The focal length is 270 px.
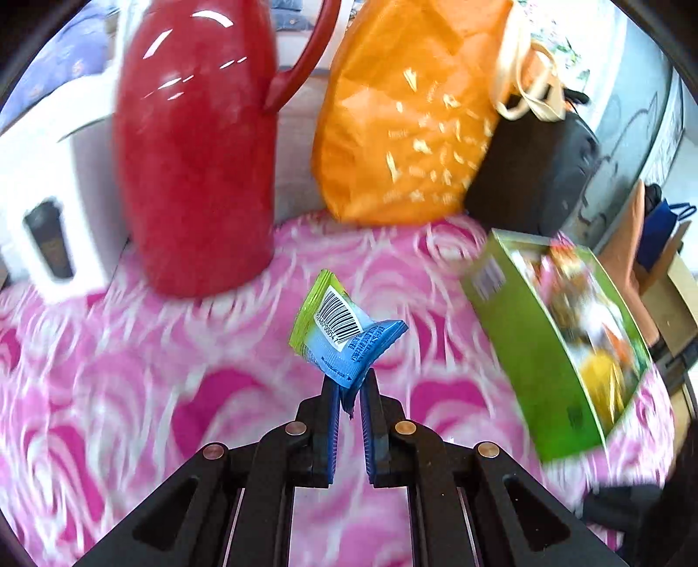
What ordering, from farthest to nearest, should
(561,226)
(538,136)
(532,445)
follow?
(561,226)
(538,136)
(532,445)

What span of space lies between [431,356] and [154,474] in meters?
0.211

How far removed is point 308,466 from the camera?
0.227ft

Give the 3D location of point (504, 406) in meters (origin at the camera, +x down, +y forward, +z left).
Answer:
(0.084, 0.187, -0.129)

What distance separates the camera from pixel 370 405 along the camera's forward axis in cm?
9.4

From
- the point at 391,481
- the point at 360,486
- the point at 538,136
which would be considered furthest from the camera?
the point at 538,136

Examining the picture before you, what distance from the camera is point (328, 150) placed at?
0.590 ft

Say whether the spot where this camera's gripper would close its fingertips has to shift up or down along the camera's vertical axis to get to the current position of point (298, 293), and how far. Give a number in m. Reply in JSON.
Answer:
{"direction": "up", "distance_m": 0.045}

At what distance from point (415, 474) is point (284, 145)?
0.303 meters

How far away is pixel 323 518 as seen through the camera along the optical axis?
113mm

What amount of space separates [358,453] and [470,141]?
32.4cm

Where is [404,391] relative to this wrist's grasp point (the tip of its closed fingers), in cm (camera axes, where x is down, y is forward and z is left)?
(2.5, 4.8, -3.7)

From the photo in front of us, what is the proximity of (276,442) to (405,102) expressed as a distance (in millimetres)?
241

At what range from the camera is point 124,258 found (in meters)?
0.199

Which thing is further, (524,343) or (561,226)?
(561,226)

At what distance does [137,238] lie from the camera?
15.4cm

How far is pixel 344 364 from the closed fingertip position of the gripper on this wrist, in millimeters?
24

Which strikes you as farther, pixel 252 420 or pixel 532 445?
pixel 532 445

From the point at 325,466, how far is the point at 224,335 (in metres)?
0.131

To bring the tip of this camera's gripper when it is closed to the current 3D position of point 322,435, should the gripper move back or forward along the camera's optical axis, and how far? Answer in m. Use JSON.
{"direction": "back", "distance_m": 0.050}

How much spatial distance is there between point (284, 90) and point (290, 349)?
0.168 m

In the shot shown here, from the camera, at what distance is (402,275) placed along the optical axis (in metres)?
0.248

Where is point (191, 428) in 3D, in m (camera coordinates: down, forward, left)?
(0.072, 0.125, 0.093)

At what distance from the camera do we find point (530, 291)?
0.179 metres

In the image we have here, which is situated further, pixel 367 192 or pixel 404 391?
pixel 367 192

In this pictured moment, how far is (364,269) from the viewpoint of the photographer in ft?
0.792

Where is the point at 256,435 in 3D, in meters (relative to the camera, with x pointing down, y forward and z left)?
(0.075, 0.135, 0.054)
